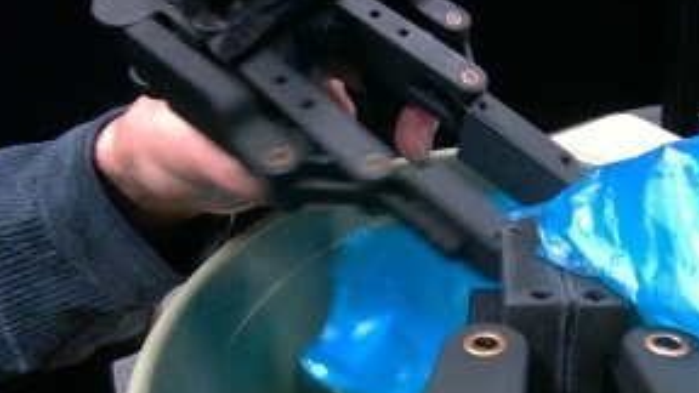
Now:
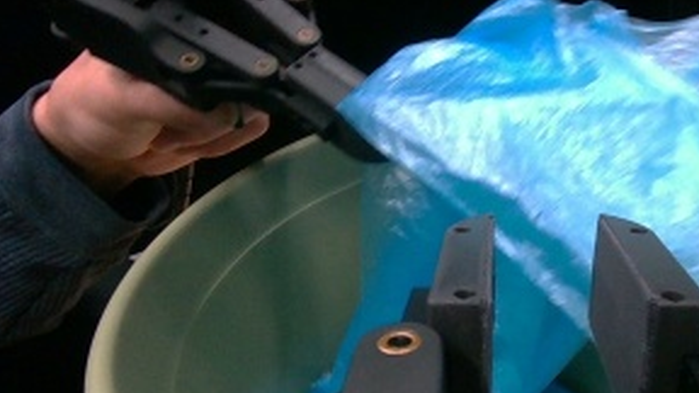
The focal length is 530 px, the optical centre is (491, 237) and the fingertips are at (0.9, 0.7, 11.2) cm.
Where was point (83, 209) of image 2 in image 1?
[134, 260]
